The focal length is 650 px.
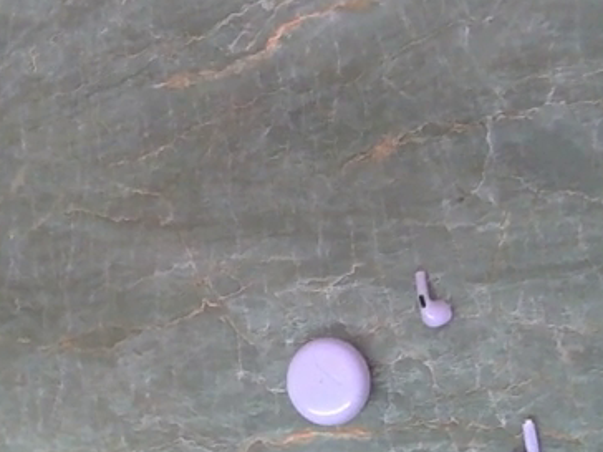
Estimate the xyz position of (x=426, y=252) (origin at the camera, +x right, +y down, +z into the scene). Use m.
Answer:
(0.071, 0.015, 0.373)

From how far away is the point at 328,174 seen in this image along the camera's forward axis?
407 millimetres

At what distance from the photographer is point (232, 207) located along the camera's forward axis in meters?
0.430

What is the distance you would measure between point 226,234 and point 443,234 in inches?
5.61

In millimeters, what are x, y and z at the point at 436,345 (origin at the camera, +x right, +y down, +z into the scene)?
(75, 67, 361)

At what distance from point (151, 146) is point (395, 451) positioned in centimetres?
26.7

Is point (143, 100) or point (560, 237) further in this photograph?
point (143, 100)

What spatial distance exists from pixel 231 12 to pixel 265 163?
0.117 m

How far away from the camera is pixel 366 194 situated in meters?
0.394

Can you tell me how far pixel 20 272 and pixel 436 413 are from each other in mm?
336

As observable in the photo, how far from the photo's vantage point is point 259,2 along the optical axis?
452 mm

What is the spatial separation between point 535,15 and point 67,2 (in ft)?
1.203

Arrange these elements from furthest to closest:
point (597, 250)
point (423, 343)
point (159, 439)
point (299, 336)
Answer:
point (159, 439), point (299, 336), point (423, 343), point (597, 250)

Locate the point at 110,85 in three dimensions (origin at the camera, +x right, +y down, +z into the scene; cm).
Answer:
(-14.7, -10.8, 49.5)

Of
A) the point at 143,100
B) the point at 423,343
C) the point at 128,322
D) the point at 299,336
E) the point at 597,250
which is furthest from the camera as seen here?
the point at 143,100

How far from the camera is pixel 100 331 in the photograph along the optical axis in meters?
0.457

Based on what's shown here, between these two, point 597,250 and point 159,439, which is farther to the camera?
point 159,439

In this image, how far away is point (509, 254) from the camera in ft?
1.162

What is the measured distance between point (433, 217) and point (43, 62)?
35.2cm

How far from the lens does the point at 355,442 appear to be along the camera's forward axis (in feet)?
1.209

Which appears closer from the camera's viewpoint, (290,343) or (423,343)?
(423,343)

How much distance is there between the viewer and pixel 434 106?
1.270 ft

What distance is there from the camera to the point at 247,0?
45.7cm
